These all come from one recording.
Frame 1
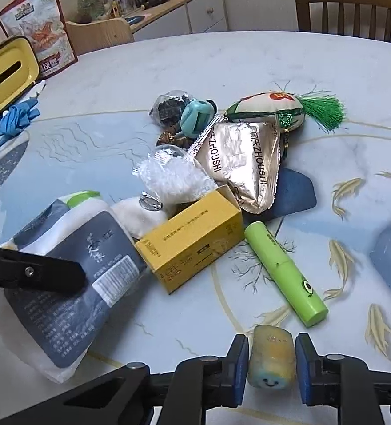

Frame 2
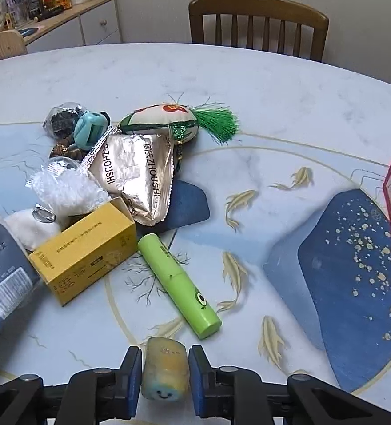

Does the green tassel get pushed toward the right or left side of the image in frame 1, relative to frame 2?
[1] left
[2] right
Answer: 2
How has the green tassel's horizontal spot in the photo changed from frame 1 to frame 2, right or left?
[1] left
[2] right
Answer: 1
